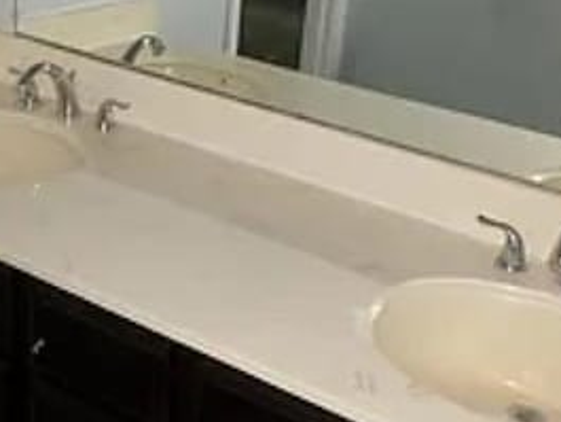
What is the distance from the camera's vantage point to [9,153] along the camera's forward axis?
2071mm

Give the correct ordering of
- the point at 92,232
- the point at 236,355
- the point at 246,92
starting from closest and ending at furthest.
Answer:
the point at 236,355 < the point at 92,232 < the point at 246,92

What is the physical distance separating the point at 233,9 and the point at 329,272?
70cm

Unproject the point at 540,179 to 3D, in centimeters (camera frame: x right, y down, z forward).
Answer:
(41, -5, 163)

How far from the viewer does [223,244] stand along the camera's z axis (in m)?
1.59

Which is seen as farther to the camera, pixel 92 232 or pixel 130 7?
pixel 130 7

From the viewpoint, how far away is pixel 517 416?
4.84 feet

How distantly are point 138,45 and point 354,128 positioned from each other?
57 cm

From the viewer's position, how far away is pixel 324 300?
145cm

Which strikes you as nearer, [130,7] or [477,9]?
[477,9]

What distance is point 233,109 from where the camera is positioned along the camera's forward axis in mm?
1902

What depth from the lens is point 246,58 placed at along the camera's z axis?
1.98 metres

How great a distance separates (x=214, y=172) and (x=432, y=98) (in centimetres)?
42

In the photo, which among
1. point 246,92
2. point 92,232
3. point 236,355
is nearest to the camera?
point 236,355

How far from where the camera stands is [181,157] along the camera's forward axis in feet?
6.28

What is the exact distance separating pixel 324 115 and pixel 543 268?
47 centimetres

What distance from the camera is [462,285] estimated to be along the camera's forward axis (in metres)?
1.53

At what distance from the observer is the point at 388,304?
147 centimetres

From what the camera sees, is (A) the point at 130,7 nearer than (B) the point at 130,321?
No

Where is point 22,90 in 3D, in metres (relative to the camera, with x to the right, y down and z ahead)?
(-0.55, -0.26, 2.11)

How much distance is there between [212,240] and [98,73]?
25.2 inches

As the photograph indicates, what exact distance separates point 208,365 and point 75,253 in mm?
300

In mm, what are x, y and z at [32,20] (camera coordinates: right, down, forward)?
(-546, -418, 2174)
